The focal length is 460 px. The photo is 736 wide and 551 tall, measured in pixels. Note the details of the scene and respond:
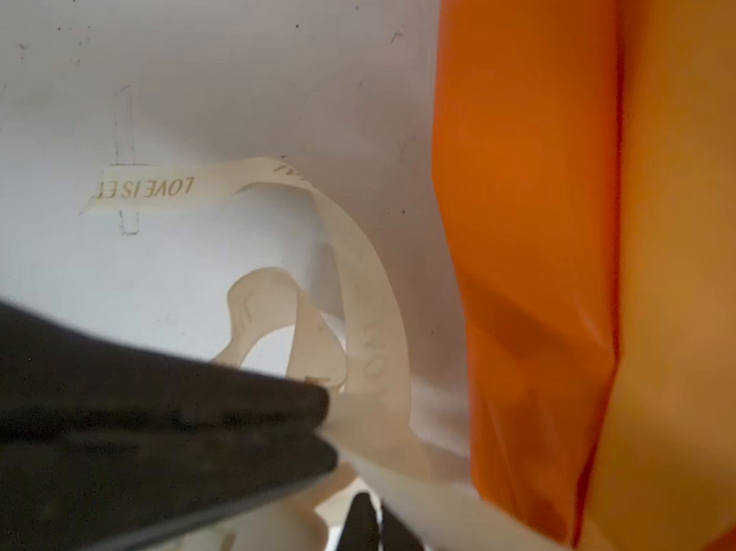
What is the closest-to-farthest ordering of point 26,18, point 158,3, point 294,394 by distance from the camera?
1. point 294,394
2. point 158,3
3. point 26,18

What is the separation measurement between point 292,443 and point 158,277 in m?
0.180

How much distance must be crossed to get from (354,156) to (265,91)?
0.065 m

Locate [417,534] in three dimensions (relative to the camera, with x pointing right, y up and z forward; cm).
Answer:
(0.8, -3.7, 7.3)

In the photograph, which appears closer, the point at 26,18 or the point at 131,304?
the point at 131,304

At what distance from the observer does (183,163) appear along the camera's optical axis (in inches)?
9.26

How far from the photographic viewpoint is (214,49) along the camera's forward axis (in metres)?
0.245

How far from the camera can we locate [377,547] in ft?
0.256

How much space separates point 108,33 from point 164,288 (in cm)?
17.3

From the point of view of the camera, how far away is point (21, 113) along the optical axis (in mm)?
299

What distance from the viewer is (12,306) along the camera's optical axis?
5.4 cm

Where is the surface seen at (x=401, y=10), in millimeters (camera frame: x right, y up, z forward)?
(15, 113, 204)

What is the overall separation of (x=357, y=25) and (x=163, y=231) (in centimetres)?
13.3

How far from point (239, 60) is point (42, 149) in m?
0.144

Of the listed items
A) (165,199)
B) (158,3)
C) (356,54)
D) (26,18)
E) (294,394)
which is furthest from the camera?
(26,18)

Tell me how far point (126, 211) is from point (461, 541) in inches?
9.15

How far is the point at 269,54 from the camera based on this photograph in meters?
0.229

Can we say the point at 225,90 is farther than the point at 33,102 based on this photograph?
No

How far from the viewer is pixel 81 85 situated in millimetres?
282

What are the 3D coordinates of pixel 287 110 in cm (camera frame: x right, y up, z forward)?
(-3.7, 7.4, 21.6)

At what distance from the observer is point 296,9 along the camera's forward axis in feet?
0.750

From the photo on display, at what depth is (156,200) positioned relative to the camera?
236mm

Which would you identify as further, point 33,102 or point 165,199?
point 33,102
